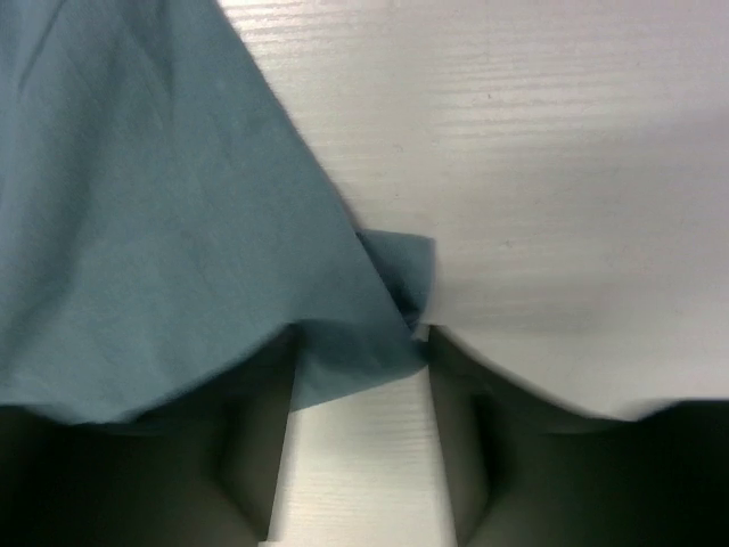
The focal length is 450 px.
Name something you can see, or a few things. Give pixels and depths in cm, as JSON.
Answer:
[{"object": "shirt", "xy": [387, 285], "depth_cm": 15.5}]

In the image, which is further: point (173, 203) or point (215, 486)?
point (173, 203)

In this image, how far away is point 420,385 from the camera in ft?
0.554

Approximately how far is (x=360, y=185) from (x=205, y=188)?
5.2 centimetres

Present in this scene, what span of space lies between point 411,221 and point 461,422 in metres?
0.074

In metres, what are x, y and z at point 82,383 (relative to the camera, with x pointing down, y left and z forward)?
(0.046, 0.114, 0.182)

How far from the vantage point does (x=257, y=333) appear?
16.6cm

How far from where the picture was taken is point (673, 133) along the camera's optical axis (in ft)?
0.436

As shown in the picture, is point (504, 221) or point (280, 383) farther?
point (504, 221)

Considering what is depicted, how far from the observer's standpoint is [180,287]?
0.539 feet

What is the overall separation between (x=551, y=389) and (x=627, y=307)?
40mm

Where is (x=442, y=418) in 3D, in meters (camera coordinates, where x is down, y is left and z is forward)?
(0.038, -0.021, 0.115)

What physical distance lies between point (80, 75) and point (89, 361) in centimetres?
10.7

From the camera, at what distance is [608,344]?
157mm

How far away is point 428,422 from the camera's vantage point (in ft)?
0.572

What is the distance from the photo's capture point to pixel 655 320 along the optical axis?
15.3cm

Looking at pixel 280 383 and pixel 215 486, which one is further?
pixel 280 383

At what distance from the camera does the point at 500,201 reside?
143 millimetres
